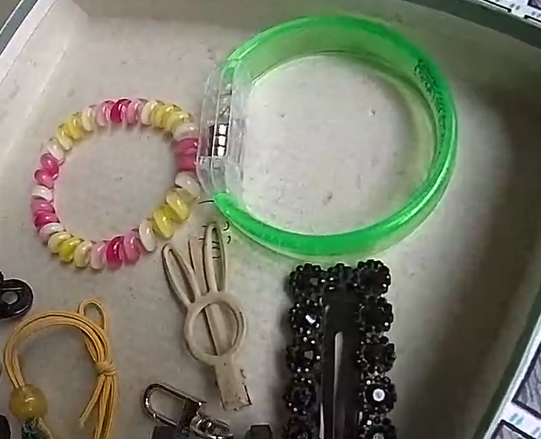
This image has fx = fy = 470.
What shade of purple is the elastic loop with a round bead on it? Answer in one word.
Yellow

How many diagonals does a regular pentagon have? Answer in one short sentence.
A regular pentagon has five diagonals.

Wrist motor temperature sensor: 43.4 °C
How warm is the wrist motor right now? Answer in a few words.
43.4 °C

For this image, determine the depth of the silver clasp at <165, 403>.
0.130 m.

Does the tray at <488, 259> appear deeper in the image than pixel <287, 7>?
No.

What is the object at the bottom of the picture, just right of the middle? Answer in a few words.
A black beaded hair clip

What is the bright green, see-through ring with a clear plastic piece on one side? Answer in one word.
Bracelet

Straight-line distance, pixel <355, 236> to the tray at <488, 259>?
0.038 m.

